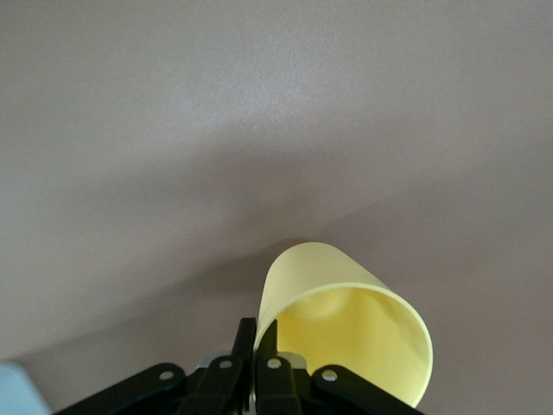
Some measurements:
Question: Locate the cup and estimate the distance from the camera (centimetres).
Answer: 346,333, 21.4 centimeters

